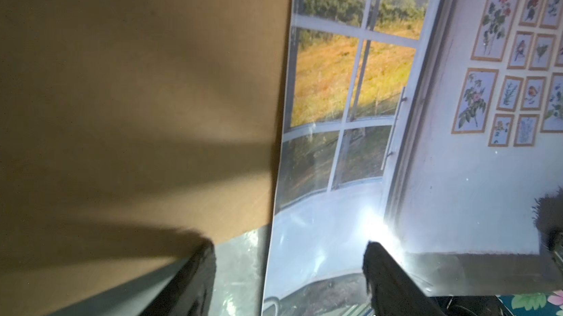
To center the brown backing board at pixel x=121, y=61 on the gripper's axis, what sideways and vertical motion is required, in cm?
4.1 cm left, 7.6 cm up
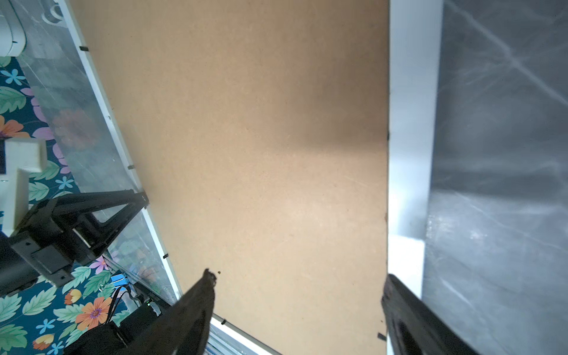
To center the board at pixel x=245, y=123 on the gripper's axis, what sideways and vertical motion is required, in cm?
3.4 cm left, 5.3 cm up
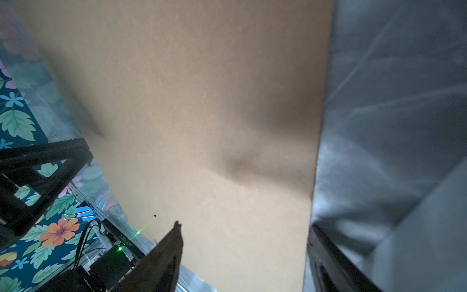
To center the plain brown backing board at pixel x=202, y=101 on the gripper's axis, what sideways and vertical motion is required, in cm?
2.1 cm left, 6.6 cm up
